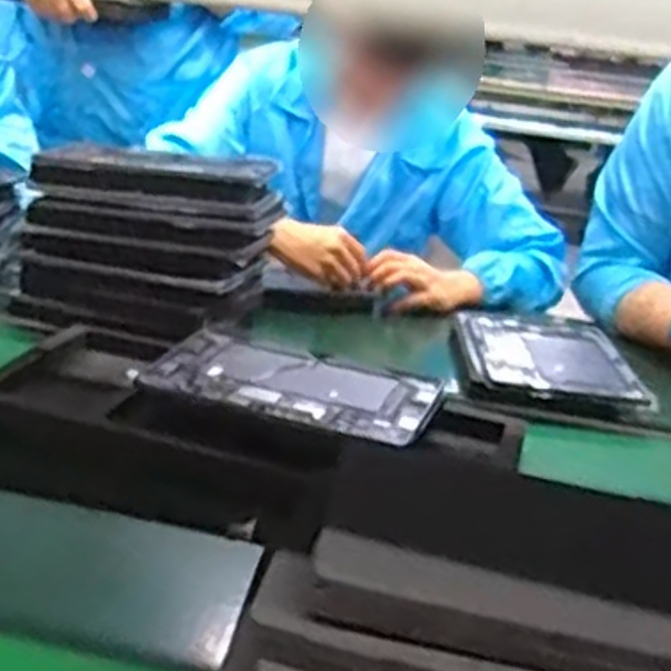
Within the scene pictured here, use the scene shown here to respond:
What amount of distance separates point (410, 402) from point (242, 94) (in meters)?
0.69

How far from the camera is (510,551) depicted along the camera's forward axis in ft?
1.90

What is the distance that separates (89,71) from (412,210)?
0.58m

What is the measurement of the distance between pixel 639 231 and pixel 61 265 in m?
0.76

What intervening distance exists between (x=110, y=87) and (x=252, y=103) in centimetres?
32.6

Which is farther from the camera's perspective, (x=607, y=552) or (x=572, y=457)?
(x=572, y=457)

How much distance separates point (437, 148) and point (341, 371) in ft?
1.99

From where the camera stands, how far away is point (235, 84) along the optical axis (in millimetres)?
1465

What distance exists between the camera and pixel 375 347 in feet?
4.46

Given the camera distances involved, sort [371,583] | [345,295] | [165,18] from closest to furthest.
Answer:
[371,583] < [345,295] < [165,18]

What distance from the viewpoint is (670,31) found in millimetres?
342

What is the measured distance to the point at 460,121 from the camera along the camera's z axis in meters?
1.49

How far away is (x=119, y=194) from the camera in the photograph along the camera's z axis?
107.0 centimetres

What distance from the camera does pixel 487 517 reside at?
0.58 metres

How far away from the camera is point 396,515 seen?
1.877 ft

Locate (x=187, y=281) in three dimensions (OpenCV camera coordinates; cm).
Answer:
(-15.9, -5.8, 108.6)

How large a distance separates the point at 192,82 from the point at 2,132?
311 mm

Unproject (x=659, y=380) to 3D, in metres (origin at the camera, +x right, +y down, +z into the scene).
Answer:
(0.373, 0.053, 1.199)

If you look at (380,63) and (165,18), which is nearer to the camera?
(380,63)

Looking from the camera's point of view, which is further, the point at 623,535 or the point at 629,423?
the point at 629,423

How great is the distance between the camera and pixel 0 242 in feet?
4.00

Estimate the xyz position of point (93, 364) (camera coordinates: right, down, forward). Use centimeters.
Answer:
(-24.7, 3.0, 102.7)

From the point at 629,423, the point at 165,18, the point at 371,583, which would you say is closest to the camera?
the point at 371,583
